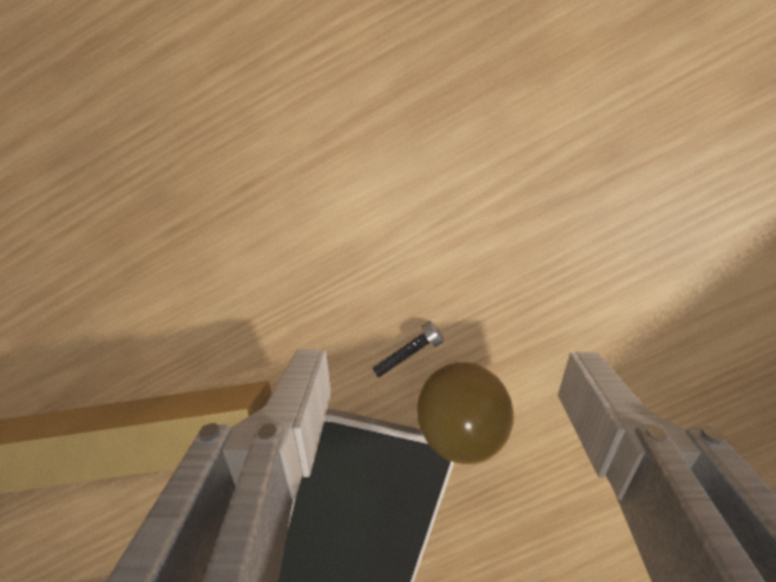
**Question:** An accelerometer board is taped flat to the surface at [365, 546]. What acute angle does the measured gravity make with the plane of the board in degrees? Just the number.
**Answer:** 90

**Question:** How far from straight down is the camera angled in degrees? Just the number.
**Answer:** 15

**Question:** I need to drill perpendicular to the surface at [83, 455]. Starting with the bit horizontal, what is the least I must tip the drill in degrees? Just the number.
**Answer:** 90

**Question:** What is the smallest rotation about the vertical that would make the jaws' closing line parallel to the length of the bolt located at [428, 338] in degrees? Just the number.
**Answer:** 36

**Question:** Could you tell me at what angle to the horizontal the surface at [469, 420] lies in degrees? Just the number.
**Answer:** 24

